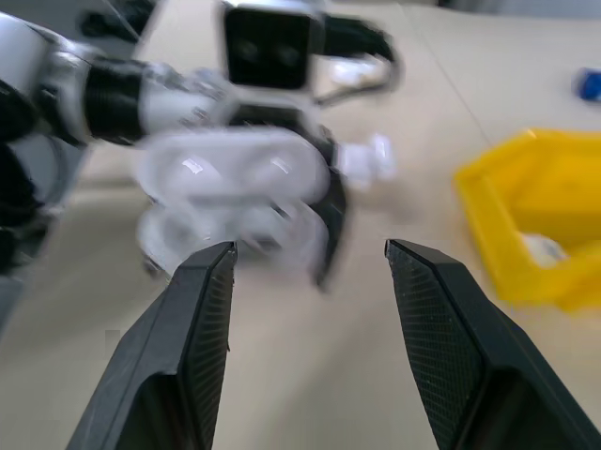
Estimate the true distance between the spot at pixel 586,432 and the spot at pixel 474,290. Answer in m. I'd say 0.026 metres.
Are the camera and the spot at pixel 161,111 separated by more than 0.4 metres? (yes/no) no
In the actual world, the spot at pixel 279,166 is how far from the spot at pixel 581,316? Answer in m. Around 0.279 metres, point to point.
